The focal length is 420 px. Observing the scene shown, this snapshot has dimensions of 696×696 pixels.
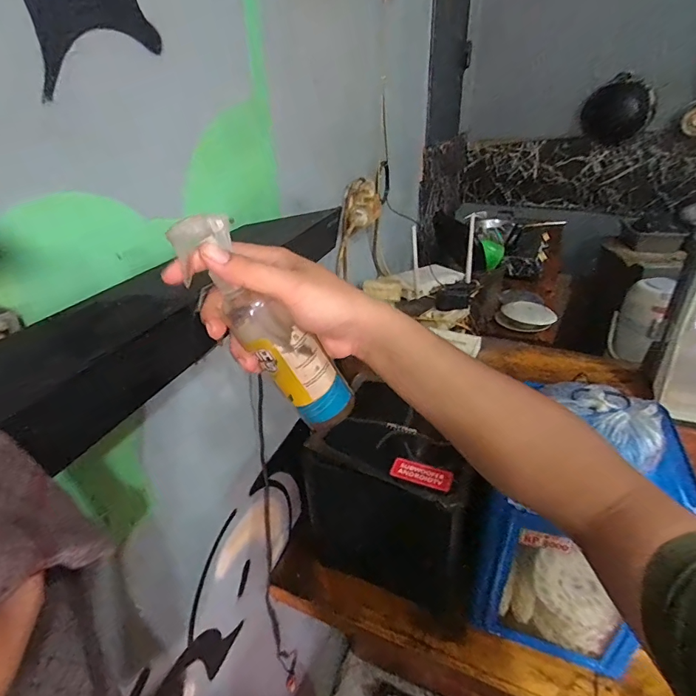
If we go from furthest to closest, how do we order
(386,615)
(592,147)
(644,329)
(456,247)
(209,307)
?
(592,147) > (456,247) > (644,329) > (386,615) > (209,307)

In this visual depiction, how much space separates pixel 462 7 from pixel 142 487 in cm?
221.9

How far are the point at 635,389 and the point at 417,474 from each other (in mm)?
448

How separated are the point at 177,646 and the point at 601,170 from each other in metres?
2.852

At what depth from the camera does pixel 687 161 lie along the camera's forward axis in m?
2.001

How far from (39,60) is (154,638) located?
595 mm

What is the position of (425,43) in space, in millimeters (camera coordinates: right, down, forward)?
(238, -929, 1282)

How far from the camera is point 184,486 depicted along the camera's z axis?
1.729 ft

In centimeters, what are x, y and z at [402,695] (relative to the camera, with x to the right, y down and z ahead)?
(17.3, 111.0, 134.2)

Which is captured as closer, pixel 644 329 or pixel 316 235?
pixel 316 235

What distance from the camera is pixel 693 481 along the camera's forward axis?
19.20 inches

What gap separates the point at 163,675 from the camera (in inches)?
20.82

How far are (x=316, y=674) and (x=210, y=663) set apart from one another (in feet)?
3.022

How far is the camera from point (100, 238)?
36.2 cm

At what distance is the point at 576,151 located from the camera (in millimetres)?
2409

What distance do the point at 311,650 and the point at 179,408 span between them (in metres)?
1.290

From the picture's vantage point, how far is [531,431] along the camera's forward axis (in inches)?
12.33

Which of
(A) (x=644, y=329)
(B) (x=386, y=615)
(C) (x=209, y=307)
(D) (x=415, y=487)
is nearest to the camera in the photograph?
(C) (x=209, y=307)

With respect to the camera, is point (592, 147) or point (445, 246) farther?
point (592, 147)

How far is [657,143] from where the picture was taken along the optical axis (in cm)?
205.6

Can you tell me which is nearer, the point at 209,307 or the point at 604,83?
the point at 209,307

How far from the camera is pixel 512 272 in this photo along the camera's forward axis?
6.399 feet

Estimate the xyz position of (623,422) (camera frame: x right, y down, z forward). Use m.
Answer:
(0.337, 0.091, 0.513)
